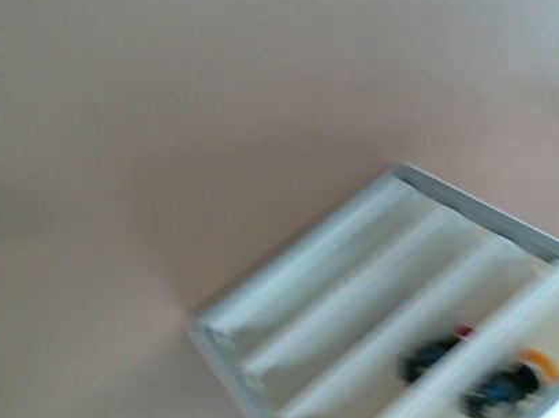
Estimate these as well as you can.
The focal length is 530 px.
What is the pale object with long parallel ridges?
A divided tray
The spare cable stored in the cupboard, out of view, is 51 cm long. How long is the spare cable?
51 cm
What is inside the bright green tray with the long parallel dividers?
The tray is white or pale grey rather than green, and it holds small dark items with red and orange parts.
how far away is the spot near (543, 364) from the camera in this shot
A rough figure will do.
41 cm.
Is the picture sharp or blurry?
Blurry
